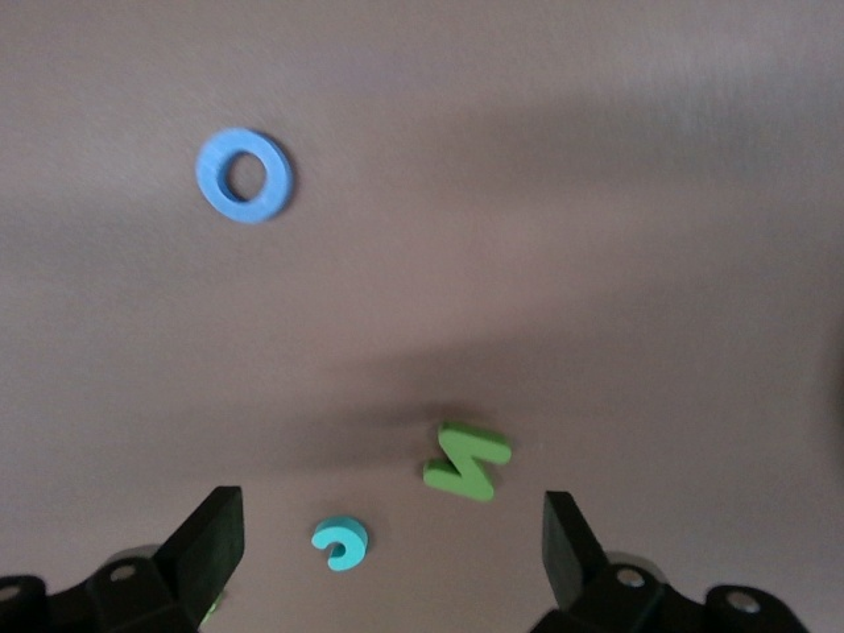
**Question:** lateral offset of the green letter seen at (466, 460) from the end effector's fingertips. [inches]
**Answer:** right by 1.1 inches

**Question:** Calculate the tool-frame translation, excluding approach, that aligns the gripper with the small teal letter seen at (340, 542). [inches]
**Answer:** left by 1.1 inches and down by 1.7 inches

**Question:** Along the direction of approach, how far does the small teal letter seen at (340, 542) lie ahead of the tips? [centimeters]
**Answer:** 6.4 centimeters

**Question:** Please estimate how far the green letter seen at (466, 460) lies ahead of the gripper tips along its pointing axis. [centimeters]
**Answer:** 5.2 centimeters

